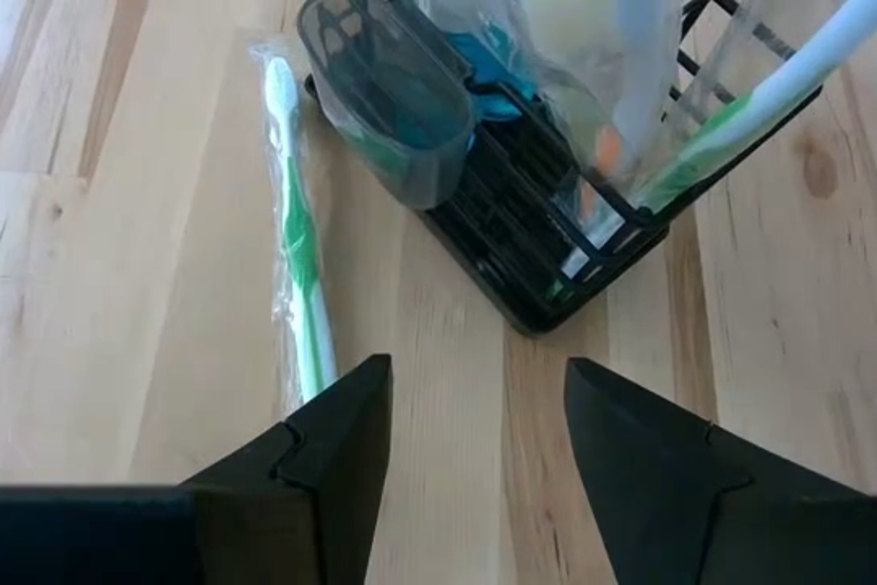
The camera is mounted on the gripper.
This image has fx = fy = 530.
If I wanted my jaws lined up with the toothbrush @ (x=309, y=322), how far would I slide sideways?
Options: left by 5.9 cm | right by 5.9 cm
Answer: left by 5.9 cm
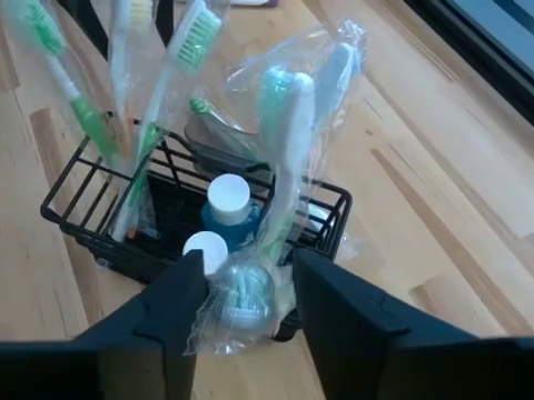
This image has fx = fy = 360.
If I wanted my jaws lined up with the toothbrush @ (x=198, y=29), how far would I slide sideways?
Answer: left by 1.9 cm
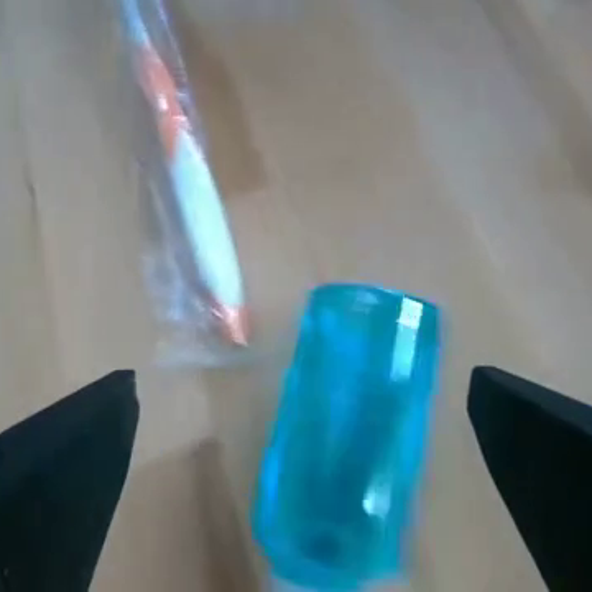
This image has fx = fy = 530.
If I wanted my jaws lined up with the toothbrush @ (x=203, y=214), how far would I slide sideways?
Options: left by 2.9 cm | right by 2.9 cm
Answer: left by 2.9 cm
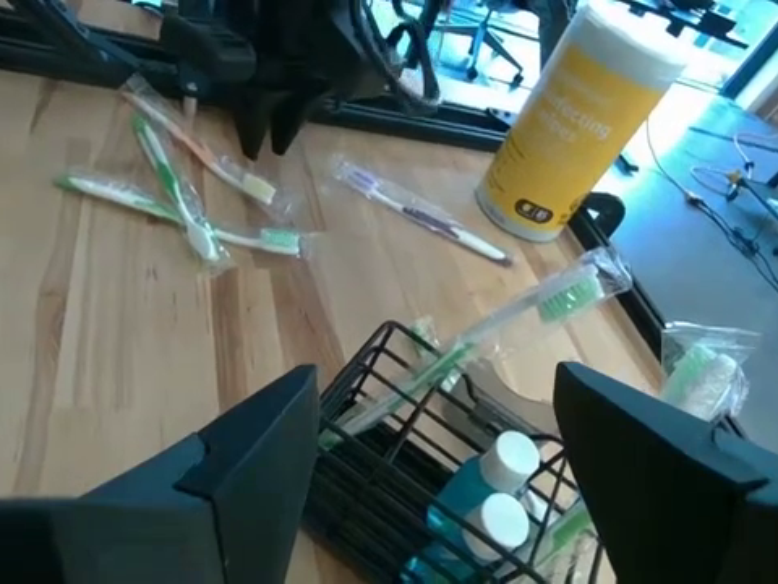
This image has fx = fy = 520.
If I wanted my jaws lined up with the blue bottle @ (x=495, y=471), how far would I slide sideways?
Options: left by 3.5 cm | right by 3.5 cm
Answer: right by 3.5 cm
